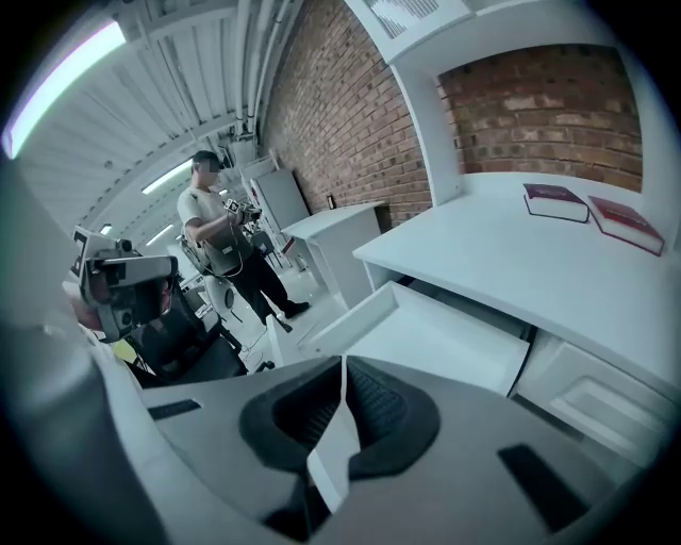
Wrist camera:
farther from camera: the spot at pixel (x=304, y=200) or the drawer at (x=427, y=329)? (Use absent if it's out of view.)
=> spot at pixel (x=304, y=200)
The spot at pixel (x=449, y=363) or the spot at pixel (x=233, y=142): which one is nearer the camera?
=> spot at pixel (x=449, y=363)
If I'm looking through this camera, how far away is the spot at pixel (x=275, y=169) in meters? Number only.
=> 2.34
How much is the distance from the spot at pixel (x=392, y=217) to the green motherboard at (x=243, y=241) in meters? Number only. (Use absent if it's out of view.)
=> absent
